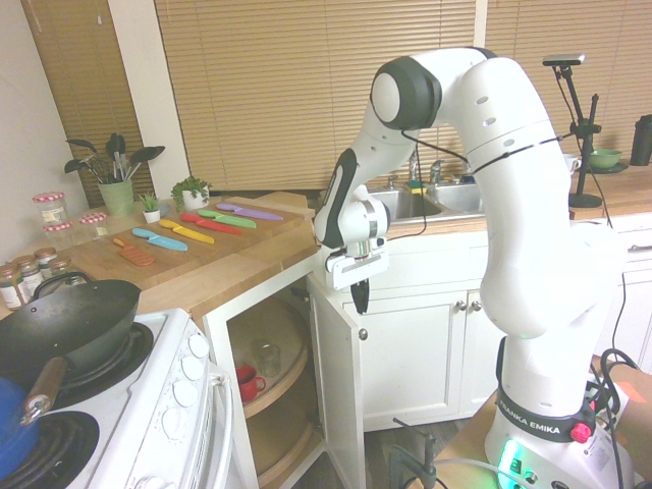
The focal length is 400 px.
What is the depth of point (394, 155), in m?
0.752
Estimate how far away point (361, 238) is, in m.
0.926
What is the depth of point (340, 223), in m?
0.882
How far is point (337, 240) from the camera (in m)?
0.899
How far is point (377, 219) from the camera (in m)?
0.918
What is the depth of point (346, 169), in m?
0.788
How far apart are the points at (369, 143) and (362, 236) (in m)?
0.240
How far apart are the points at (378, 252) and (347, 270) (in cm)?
10.5
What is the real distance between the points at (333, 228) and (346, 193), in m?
0.097
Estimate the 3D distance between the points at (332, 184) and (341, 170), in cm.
4.6
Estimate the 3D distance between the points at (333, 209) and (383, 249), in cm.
28.6
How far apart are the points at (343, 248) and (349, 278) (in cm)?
8.2
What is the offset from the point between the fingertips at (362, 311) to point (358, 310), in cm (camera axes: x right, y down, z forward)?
-1.2, -0.3, -0.3
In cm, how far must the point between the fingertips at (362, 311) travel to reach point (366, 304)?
2.6
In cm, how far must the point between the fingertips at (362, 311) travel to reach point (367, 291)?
5.8
